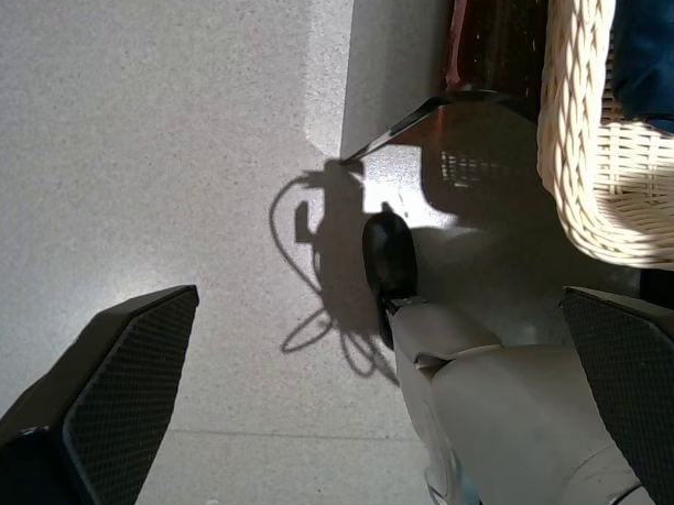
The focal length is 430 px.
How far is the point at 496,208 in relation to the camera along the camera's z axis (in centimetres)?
59.5

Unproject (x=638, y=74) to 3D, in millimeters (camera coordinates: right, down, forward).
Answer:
(158, -94, 228)

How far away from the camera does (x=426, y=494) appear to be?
636 millimetres

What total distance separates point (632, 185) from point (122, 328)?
0.950 feet

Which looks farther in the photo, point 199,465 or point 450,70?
point 199,465

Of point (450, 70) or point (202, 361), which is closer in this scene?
point (450, 70)

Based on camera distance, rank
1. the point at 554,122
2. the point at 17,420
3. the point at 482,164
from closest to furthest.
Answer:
the point at 17,420 → the point at 554,122 → the point at 482,164

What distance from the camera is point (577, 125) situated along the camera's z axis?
0.208 m

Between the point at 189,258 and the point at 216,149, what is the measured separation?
164 mm

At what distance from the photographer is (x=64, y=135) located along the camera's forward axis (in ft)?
2.091

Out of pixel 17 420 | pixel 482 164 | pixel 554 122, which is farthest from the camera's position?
pixel 482 164

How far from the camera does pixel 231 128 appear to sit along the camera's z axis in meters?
0.615

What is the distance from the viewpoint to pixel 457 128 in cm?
59.0

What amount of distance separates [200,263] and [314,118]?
26.6cm

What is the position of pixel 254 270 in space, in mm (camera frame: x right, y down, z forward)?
(-120, 26, 628)

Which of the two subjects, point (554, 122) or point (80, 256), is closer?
point (554, 122)

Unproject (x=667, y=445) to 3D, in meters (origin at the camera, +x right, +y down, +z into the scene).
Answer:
(0.058, 0.034, 0.076)

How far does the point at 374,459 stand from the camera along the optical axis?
0.641 meters

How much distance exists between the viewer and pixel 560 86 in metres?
0.212

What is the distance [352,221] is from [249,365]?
262 millimetres

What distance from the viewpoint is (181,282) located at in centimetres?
63.8

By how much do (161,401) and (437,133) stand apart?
1.864ft

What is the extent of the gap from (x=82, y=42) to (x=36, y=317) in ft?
1.389
